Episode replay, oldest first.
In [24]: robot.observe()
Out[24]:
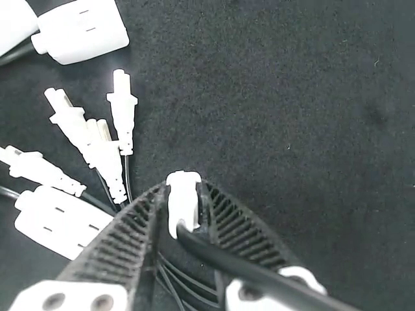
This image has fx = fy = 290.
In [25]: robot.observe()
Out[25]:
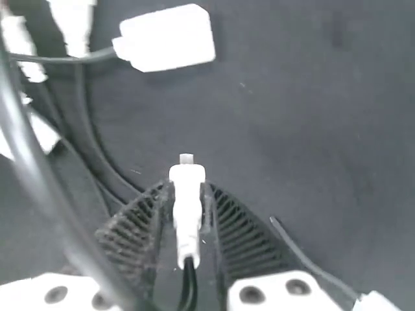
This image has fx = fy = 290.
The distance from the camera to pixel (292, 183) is 23.5 centimetres.
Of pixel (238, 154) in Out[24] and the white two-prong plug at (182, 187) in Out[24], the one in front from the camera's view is the white two-prong plug at (182, 187) in Out[24].
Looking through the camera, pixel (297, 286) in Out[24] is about 7.4 centimetres away.
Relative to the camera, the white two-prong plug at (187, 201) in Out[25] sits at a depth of 12.3 centimetres.
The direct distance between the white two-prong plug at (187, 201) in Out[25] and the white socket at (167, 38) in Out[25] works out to 11.3 centimetres.
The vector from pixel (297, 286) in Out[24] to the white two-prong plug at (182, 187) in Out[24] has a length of 6.6 centimetres.
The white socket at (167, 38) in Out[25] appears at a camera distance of 18.6 centimetres.
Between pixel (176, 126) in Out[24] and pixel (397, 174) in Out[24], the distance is 16.9 centimetres.
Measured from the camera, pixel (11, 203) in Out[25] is 22.3 centimetres away.
